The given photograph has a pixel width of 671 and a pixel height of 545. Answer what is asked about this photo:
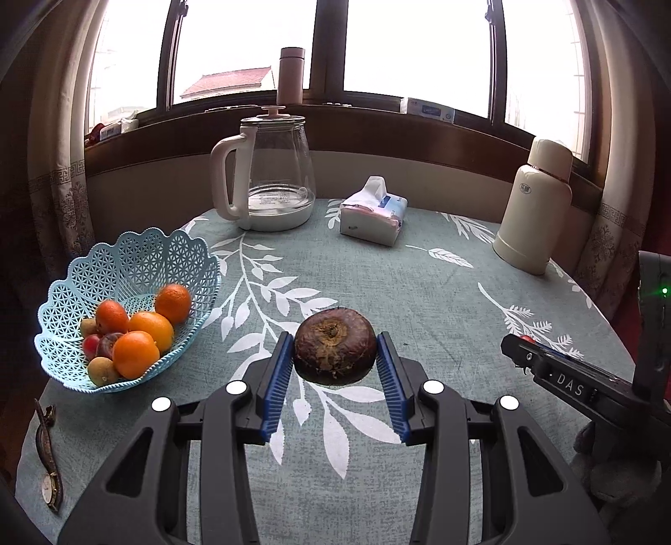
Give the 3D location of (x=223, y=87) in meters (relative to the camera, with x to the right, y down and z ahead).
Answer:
(-0.345, -0.593, 0.602)

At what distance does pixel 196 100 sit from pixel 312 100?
1.234 ft

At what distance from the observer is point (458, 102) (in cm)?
60.6

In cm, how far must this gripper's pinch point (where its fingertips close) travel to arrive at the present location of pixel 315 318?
1.7

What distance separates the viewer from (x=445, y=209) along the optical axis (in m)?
0.63

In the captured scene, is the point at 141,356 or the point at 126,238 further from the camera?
the point at 126,238

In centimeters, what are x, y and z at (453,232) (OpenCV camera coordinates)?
(23.9, -8.3, 46.7)

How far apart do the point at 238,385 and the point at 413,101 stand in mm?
654

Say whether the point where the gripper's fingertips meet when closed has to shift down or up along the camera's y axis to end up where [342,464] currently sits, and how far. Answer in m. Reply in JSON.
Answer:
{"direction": "down", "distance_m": 0.092}

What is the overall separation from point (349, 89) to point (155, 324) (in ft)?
2.48

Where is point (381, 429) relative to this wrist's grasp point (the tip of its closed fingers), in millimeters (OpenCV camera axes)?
(36, 79, 33)

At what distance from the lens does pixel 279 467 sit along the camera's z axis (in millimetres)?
133

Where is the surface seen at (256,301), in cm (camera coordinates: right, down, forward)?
(-8.2, 2.8, 27.0)

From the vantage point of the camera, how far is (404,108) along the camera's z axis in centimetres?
52.3

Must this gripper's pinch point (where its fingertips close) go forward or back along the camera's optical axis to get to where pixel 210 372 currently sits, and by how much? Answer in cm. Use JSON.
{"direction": "forward", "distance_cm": 6.0}

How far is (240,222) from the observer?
0.41m

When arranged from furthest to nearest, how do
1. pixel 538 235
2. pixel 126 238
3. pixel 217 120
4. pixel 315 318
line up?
pixel 217 120, pixel 538 235, pixel 126 238, pixel 315 318

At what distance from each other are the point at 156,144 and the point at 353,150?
0.56 metres

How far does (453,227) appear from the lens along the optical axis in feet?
1.59

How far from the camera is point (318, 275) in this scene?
313 millimetres

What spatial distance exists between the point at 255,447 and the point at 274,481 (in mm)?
29

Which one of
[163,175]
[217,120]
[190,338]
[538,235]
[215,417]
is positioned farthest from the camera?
[163,175]

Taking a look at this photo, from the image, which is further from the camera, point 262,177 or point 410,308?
point 262,177

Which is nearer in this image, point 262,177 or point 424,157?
point 262,177

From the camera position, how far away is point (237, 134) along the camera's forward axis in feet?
1.77

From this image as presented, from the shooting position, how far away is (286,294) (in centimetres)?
28.3

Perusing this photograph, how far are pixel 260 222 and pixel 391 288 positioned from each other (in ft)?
0.79
